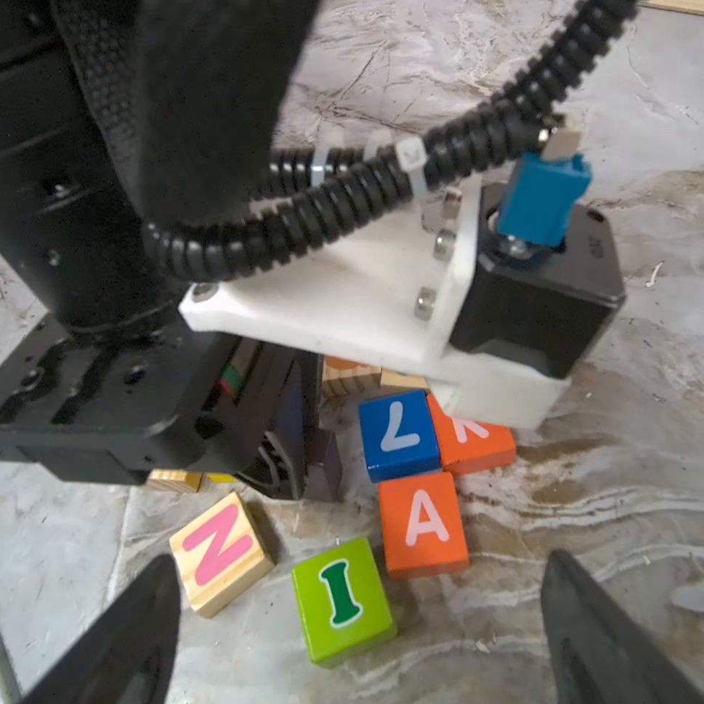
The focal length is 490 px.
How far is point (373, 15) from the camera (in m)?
0.477
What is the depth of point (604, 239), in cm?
10.6
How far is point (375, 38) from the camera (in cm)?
44.8
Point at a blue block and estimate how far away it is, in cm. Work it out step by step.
Position in the image: (398, 445)
Endpoints: (363, 443), (433, 429)
Span in the image = √((433 - 363)² + (443 - 429)²) = 71 px
Actual span ≈ 2.9 cm
Depth = focal length × actual span / span in the image = 490 × 2.9 / 71 = 20.0 cm
